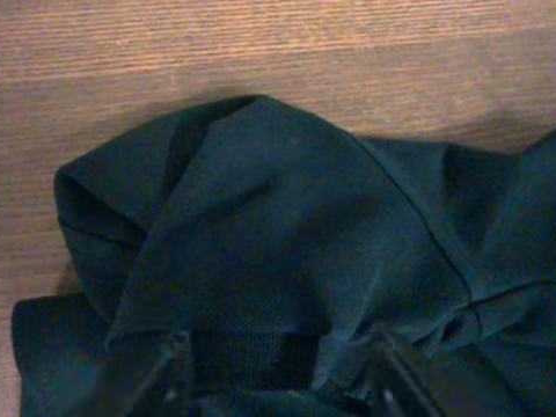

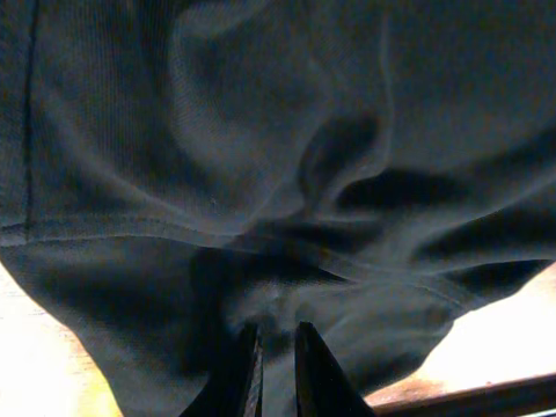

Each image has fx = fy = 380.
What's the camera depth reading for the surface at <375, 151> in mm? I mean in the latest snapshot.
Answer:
About 128 millimetres.
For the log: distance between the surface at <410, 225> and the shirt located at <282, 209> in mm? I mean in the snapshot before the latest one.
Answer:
About 50 millimetres.
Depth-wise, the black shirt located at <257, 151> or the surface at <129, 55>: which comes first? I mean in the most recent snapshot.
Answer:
The surface at <129, 55>.
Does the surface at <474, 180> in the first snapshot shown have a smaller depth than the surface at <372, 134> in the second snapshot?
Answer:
No.
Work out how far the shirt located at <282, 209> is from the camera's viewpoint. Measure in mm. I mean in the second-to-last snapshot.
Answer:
About 134 millimetres.
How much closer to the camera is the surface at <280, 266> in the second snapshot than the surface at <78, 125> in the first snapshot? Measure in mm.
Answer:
25 millimetres.
